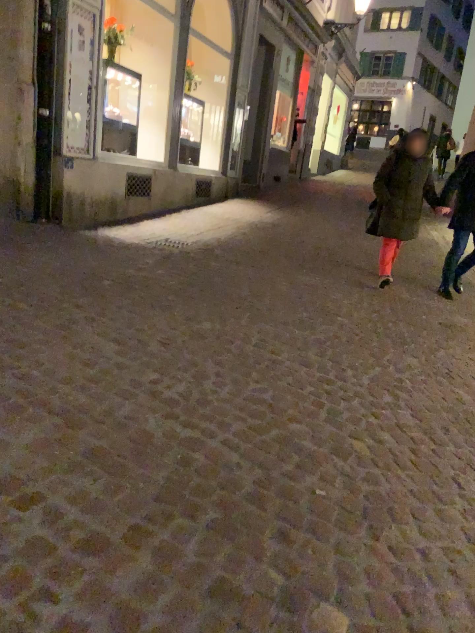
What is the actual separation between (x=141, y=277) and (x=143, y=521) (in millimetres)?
2895

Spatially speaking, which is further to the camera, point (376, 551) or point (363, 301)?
point (363, 301)

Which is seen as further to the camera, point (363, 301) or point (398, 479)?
point (363, 301)

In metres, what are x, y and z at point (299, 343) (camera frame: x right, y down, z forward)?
(0.42, 0.23, 3.51)

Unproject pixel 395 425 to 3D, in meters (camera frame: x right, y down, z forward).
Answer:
(0.81, 0.59, 2.67)

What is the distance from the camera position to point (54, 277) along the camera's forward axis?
13.2ft

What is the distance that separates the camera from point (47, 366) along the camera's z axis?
8.47ft

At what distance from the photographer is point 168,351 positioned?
3031 mm

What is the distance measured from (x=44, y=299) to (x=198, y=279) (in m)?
1.44

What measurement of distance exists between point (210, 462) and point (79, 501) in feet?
1.80

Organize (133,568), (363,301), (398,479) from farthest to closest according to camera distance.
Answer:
(363,301) > (398,479) > (133,568)

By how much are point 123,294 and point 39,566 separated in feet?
8.46

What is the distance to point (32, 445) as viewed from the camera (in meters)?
1.96

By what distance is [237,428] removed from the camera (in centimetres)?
236

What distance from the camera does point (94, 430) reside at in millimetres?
2127

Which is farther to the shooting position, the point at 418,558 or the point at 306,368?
the point at 306,368

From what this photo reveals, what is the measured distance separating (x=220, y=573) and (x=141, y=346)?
1663 mm

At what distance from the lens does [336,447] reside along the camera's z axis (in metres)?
2.35

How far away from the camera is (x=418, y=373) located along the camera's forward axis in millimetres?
3406

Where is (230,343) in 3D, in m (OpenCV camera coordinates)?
(-0.04, 0.22, 3.30)

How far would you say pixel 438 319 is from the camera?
4684 mm

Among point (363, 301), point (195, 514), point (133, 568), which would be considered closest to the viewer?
point (133, 568)

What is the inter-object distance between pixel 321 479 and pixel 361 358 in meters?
1.49
